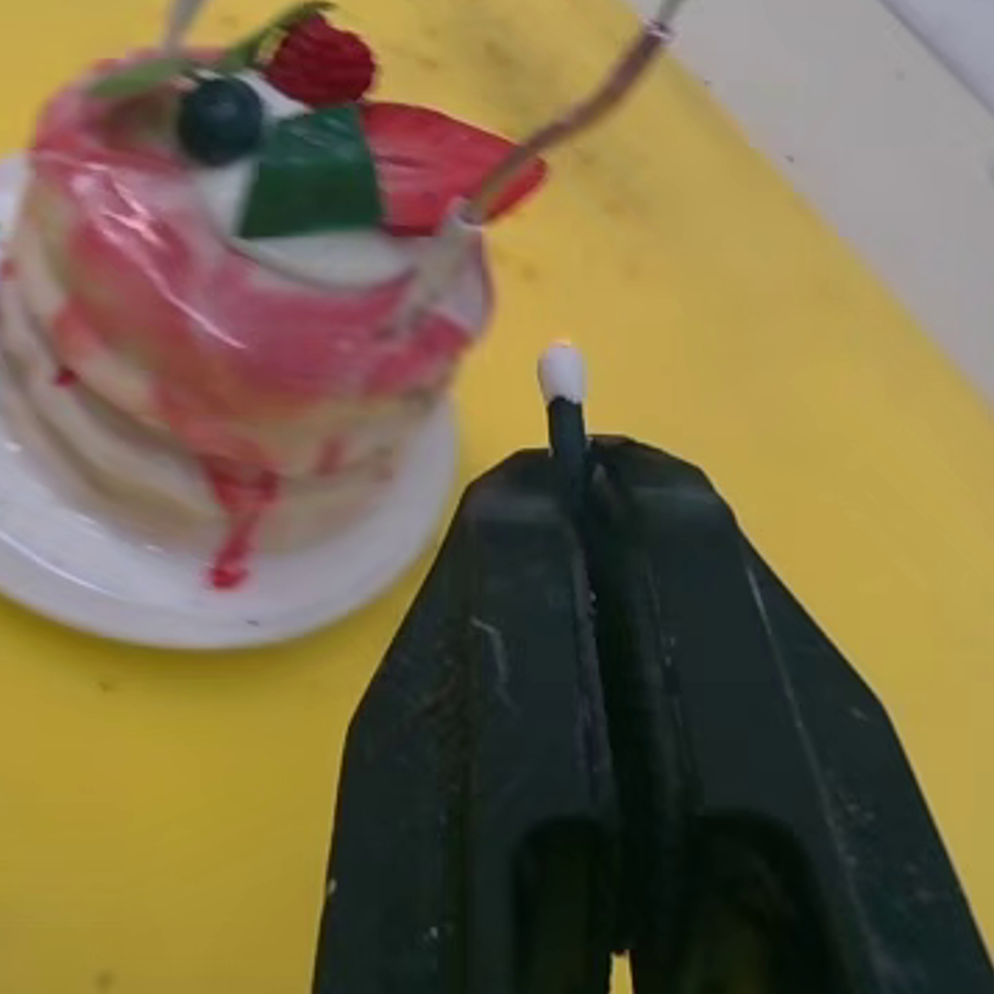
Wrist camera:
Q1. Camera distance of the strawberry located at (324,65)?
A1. 0.18 m.

